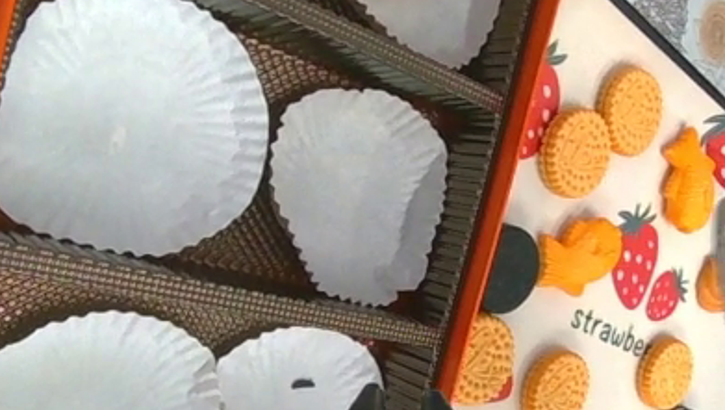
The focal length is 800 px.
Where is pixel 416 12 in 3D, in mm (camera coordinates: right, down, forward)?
(24, -83, 357)

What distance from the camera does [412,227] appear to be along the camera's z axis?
358 mm

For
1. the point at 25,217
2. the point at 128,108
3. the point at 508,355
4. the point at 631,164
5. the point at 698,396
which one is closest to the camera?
the point at 25,217

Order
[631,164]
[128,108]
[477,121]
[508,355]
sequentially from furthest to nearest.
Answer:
[631,164]
[508,355]
[477,121]
[128,108]

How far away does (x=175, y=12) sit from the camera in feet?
0.966

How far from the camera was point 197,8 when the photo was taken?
297 millimetres

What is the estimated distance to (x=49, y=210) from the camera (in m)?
0.281

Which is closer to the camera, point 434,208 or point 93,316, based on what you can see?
point 93,316

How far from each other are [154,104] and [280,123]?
51 millimetres

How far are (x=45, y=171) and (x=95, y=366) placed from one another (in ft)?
0.241

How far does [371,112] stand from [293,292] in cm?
8.3

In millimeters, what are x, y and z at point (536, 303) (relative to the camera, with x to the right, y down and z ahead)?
(97, 55, 435)

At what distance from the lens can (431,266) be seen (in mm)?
354

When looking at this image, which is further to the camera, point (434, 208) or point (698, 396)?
point (698, 396)

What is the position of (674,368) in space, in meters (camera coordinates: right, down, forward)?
(0.204, 0.106, 0.500)

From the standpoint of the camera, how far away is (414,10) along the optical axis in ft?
1.169

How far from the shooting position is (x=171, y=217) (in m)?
0.302

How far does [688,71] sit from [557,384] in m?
0.202

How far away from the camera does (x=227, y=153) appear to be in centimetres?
31.5

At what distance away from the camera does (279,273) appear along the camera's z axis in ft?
1.092

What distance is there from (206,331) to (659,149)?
302 millimetres

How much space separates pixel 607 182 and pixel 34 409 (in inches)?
12.68

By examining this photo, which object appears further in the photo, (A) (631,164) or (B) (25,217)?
(A) (631,164)
